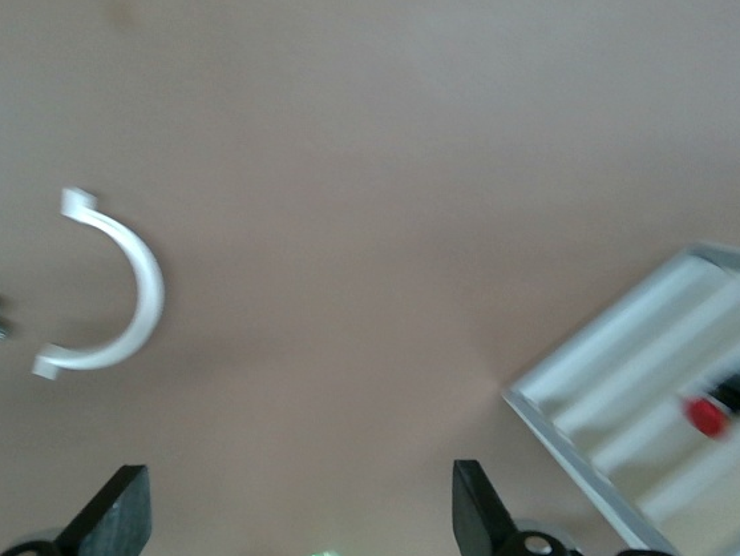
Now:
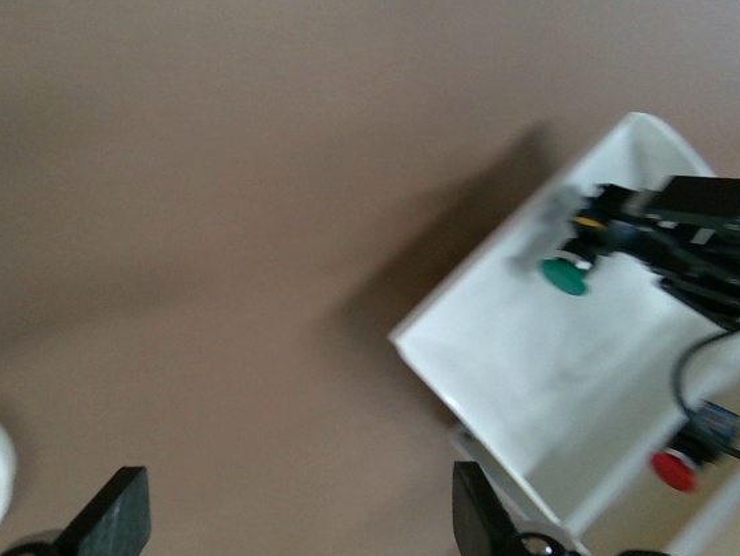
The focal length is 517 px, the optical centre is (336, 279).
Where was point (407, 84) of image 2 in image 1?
[471, 55]
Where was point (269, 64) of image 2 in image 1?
[367, 30]
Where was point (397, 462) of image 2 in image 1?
[451, 404]
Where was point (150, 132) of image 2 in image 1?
[282, 68]
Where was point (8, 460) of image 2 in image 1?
[150, 290]
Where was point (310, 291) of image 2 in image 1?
[382, 212]
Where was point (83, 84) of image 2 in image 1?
[246, 32]
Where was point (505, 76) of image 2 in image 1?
[558, 56]
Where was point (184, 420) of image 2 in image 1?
[272, 301]
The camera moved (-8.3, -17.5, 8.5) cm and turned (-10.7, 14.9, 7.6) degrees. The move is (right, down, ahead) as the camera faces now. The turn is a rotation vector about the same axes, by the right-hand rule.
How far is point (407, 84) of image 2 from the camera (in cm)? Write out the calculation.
In image 1: (471, 55)
Lens distortion: small
Corrected for the turn = (471, 55) rotated by (10.7, -14.9, -7.6) degrees = (301, -72)
Disparity in y = -72 − 84 = -156 px
Pixels from centre = -72 − 279 = -351 px
Depth = (focal length × move down − pixels from centre × move ahead) ÷ disparity = (517 × (-17.5) − (-351) × 8.5) ÷ (-156) = (-9047.5 − (-2983.5)) ÷ (-156) = -6064 ÷ (-156) = 38.9 cm
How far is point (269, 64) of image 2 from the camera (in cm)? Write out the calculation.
In image 1: (367, 30)
Lens distortion: small
Corrected for the turn = (367, 30) rotated by (10.7, -14.9, -7.6) degrees = (181, -105)
Disparity in y = -105 − 64 = -169 px
Pixels from centre = -105 − 279 = -384 px
Depth = (focal length × move down − pixels from centre × move ahead) ÷ disparity = (517 × (-17.5) − (-384) × 8.5) ÷ (-169) = (-9047.5 − (-3264)) ÷ (-169) = -5783.5 ÷ (-169) = 34.2 cm
